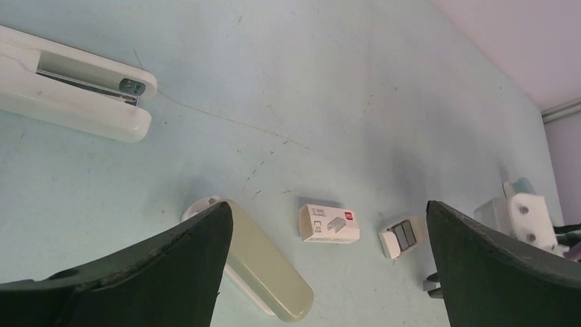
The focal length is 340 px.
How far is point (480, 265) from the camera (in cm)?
9.6
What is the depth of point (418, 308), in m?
0.373
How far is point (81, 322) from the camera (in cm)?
6.0
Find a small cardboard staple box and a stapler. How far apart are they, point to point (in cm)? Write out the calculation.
Small cardboard staple box: at (327, 222), depth ≈ 29.6 cm
Stapler: at (67, 87), depth ≈ 19.1 cm
Offset across the image ≈ 17.6 cm
Depth offset = 29.6 - 19.1 = 10.5 cm
Total distance = √(offset across the image² + depth offset²) = √(17.6² + 10.5²) = 20.5 cm
